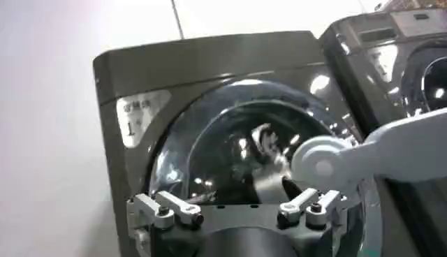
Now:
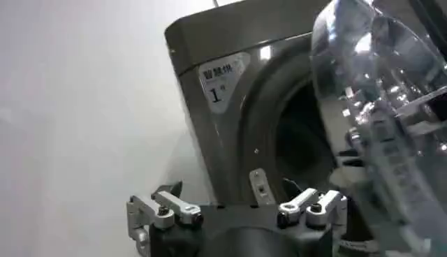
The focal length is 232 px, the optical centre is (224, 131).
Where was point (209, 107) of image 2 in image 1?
[123, 141]
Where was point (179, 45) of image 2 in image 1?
[104, 76]
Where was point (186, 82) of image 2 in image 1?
[105, 113]
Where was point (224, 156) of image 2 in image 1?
[129, 191]
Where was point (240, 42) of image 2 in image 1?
[164, 80]
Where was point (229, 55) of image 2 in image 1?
[150, 91]
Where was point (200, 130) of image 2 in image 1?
[111, 162]
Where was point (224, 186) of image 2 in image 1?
[125, 221]
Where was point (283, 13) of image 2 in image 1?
[210, 57]
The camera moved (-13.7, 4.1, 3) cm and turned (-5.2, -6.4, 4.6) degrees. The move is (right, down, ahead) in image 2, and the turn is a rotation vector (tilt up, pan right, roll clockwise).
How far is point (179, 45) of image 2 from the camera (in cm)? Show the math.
Match in image 1: (104, 76)
Lens distortion: small
Corrected for the turn = (104, 76) rotated by (5.2, 6.4, -4.6) degrees = (128, 65)
Disparity in x = 128 − 179 = -51 px
Pixels from centre = 128 − 224 = -96 px
Depth = (focal length × move right − pixels from centre × move ahead) / disparity = (232 × (-13.7) − (-96) × 3) / (-51) = (-3178.4 − (-288)) / (-51) = -2890.4 / (-51) = 56.7 cm
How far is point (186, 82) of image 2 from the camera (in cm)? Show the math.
Match in image 1: (105, 113)
Lens distortion: small
Corrected for the turn = (105, 113) rotated by (5.2, 6.4, -4.6) degrees = (133, 101)
Disparity in x = 133 − 186 = -53 px
Pixels from centre = 133 − 224 = -91 px
Depth = (focal length × move right − pixels from centre × move ahead) / disparity = (232 × (-13.7) − (-91) × 3) / (-53) = (-3178.4 − (-273)) / (-53) = -2905.4 / (-53) = 54.8 cm
